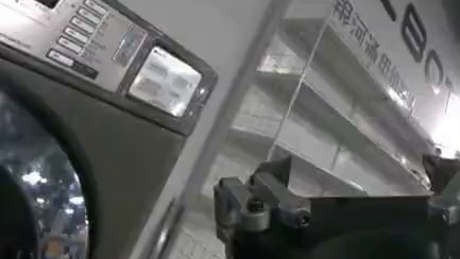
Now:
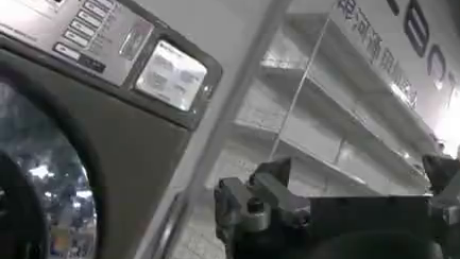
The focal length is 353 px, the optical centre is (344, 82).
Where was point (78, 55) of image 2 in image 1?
[71, 62]
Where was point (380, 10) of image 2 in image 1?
[378, 15]
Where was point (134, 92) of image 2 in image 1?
[127, 99]
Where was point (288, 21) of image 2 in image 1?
[284, 27]
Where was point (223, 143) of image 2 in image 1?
[219, 149]
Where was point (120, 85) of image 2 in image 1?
[113, 91]
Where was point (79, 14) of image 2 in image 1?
[72, 20]
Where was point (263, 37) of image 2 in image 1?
[260, 43]
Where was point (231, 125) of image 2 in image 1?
[227, 131]
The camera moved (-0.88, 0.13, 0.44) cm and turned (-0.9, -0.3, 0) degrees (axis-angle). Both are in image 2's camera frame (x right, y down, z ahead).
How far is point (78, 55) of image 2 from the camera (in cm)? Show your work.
Same point in image 1: (71, 62)
Lens distortion: small
Corrected for the turn = (71, 62) rotated by (0.9, 0.3, 0) degrees = (74, 57)
Shift in x = 74 - 78 = -4 px, too small to triangulate
Estimated depth ~ 47.5 cm
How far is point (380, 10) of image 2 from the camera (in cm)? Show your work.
Same point in image 1: (378, 15)
Lens distortion: small
Corrected for the turn = (378, 15) rotated by (0.9, 0.3, 0) degrees = (380, 9)
Shift in y = 9 - 10 = -1 px, too small to triangulate
Estimated depth ~ 318.7 cm
